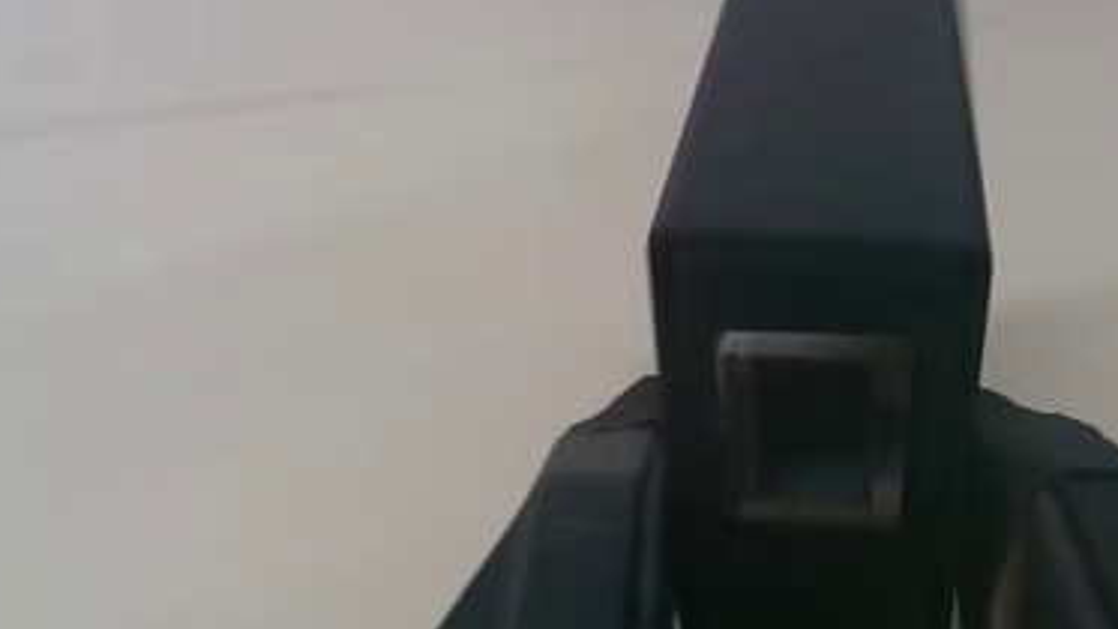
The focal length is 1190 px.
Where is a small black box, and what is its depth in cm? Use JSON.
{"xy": [822, 250], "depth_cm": 7.0}
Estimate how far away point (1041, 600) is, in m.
0.069
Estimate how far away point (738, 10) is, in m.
0.099
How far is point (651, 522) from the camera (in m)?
0.073
